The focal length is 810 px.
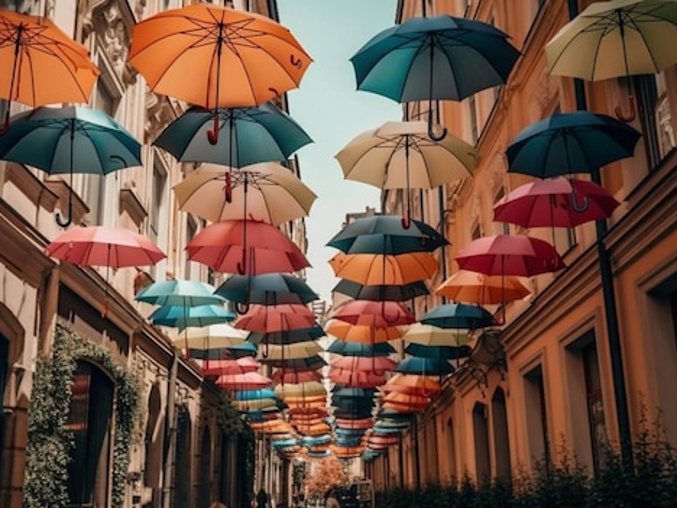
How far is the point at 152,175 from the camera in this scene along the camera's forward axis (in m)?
18.8

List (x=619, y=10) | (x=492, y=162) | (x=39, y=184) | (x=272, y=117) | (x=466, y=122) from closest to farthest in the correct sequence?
1. (x=619, y=10)
2. (x=272, y=117)
3. (x=39, y=184)
4. (x=492, y=162)
5. (x=466, y=122)

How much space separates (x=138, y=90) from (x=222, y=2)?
36.9 feet

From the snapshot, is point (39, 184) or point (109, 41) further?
point (109, 41)

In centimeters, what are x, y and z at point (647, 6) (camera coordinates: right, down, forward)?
(279, -223, 741)

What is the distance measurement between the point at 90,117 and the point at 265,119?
6.36 ft

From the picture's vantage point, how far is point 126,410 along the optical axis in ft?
50.6

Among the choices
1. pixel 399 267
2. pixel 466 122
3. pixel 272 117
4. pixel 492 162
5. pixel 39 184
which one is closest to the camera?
pixel 272 117

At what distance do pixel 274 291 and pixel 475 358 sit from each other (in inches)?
226

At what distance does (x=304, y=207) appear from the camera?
11444mm

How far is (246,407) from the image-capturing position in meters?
29.2

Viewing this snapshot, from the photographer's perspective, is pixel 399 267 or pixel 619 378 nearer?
pixel 619 378

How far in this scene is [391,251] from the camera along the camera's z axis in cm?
1294

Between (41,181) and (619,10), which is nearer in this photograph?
(619,10)

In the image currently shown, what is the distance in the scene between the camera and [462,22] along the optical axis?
852cm

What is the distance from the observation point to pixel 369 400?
1284 inches

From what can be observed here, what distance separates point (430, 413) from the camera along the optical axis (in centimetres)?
2925

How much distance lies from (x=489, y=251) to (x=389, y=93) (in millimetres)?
3086

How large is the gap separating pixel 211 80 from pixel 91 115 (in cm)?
151

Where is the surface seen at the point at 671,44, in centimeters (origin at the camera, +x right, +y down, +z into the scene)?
(298, -188, 736)

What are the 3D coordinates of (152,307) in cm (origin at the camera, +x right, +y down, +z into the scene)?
(-428, 123, 1859)

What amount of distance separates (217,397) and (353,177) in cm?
1890

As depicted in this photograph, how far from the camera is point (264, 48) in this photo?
7.80 m
